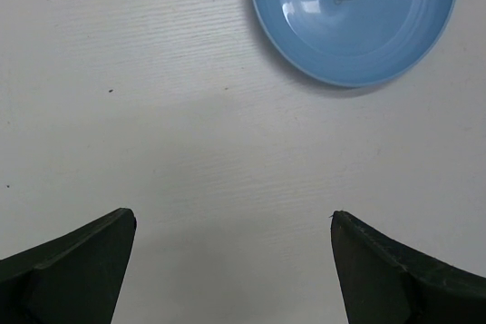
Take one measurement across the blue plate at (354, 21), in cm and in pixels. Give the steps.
Real size ≈ 18.0 cm
Edge pixels: (260, 22), (446, 22)
Apparent size = 446 - 260 = 186 px
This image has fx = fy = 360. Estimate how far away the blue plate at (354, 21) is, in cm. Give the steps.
Distance = focal length × real size / apparent size = 360 × 18.0 / 186 = 34.8 cm
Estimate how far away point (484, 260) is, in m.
0.41
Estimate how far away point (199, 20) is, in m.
0.34
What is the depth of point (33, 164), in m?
0.34
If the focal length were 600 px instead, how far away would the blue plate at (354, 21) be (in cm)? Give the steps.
Distance = focal length × real size / apparent size = 600 × 18.0 / 186 = 58.1 cm
